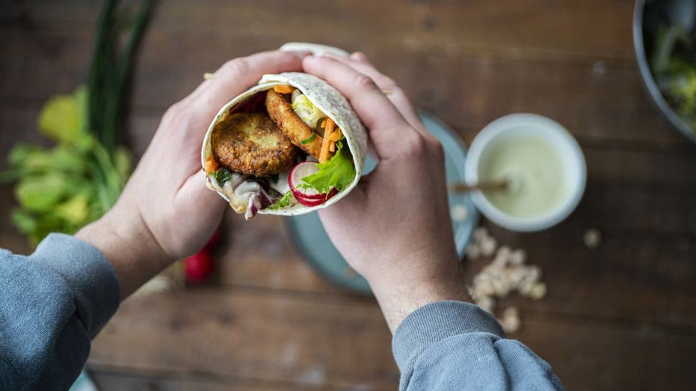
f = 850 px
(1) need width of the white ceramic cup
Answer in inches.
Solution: It measures about 3.9 inches.
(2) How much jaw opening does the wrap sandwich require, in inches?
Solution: It measures about 3.2 inches.
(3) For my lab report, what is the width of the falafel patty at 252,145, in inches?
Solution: That'd be about 2.0 inches.
